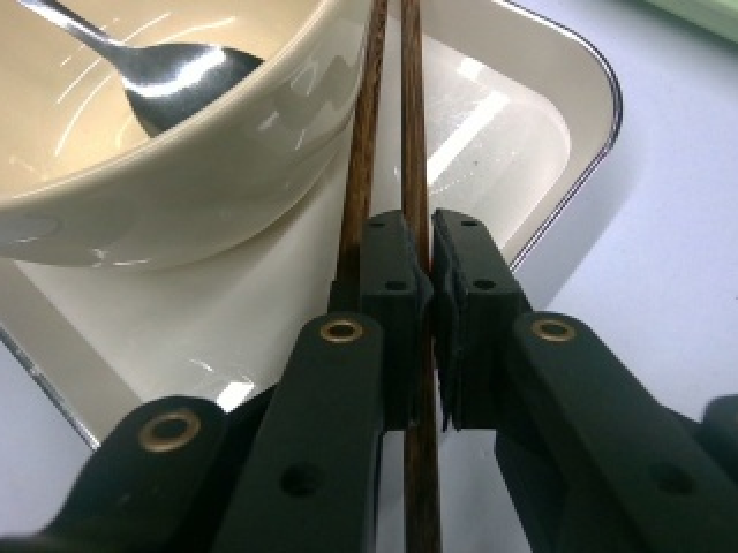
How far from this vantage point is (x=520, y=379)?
71 millimetres

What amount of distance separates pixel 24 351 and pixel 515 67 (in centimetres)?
15.5

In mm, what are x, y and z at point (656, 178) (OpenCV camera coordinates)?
(78, -27, 132)

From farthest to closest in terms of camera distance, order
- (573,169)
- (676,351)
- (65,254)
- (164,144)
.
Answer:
(573,169) > (676,351) > (65,254) > (164,144)

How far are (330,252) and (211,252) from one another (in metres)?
0.032

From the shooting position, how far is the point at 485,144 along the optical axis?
14.1 cm

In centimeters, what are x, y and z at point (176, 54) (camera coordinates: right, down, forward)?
(-4.9, -5.7, 12.9)

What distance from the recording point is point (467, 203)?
0.135 m

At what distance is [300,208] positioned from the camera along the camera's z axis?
0.143 m

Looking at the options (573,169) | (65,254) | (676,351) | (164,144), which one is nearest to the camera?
(164,144)

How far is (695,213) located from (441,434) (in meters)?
0.087

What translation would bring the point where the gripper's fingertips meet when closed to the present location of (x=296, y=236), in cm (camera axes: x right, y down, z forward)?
(-2.9, -0.7, 3.2)

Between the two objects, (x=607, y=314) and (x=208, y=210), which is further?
(x=607, y=314)

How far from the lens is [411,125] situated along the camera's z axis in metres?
0.139

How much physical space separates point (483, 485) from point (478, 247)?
0.177 ft

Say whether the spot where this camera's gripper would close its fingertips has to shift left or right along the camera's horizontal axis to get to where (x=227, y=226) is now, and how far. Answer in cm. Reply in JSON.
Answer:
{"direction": "left", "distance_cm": 3.9}

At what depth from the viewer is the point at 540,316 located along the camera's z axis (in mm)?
78

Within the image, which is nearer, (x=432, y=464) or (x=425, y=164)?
(x=432, y=464)

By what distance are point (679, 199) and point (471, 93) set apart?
6.5 cm

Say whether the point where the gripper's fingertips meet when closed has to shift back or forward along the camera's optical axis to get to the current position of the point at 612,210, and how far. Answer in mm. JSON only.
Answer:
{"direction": "forward", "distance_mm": 22}

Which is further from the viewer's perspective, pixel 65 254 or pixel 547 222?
pixel 547 222

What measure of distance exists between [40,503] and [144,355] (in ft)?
0.137

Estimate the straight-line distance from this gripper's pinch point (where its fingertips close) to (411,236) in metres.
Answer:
0.005

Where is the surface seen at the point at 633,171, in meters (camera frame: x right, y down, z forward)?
(0.072, -0.029, 0.134)

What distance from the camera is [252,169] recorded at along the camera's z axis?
90mm

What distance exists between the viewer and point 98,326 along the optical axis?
0.138m

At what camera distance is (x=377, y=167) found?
0.142 metres
